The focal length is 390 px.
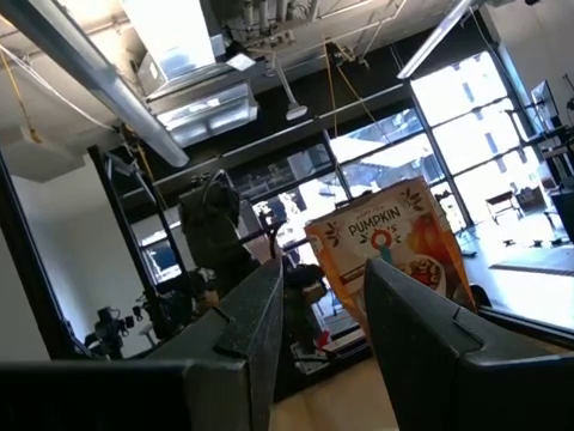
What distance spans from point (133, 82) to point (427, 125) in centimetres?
342.2

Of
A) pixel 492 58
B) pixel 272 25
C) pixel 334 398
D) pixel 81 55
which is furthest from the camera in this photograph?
pixel 492 58

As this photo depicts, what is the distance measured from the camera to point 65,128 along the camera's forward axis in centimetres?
347.4

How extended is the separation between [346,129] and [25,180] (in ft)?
11.305

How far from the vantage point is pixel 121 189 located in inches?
87.88

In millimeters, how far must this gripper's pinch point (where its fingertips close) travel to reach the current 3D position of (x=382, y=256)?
617

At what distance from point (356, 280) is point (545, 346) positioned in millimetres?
300

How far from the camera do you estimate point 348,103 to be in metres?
4.874

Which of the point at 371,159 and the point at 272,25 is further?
the point at 371,159

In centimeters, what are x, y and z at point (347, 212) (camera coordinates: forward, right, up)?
(68.6, 10.7, 0.5)

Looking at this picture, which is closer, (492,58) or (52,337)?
(52,337)

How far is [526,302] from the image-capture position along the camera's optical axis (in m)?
2.835

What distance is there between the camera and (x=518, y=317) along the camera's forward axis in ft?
2.136

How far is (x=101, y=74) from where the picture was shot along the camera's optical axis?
2331 millimetres

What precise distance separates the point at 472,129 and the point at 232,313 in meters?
5.366

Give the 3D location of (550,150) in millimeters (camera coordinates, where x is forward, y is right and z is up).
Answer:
(3775, 2625, 649)

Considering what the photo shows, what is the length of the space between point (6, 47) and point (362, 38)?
3401 mm

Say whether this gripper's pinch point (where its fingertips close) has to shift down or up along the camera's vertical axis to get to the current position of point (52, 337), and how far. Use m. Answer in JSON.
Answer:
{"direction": "down", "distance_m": 0.195}

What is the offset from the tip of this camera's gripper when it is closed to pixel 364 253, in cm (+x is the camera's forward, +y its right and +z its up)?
(58.9, 12.5, -4.9)

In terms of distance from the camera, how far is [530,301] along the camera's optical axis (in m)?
2.828

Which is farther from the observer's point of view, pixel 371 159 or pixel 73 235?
pixel 371 159

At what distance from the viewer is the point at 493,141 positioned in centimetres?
475.9

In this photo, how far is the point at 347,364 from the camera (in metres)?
0.784

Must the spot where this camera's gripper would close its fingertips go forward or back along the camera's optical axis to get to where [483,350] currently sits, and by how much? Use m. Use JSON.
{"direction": "back", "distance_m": 0.049}

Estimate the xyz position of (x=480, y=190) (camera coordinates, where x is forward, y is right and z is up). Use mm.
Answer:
(4781, 2411, 306)

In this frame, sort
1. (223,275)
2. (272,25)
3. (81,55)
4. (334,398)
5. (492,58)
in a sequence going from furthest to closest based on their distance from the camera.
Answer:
1. (492,58)
2. (272,25)
3. (81,55)
4. (334,398)
5. (223,275)

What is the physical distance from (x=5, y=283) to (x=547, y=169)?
4918 millimetres
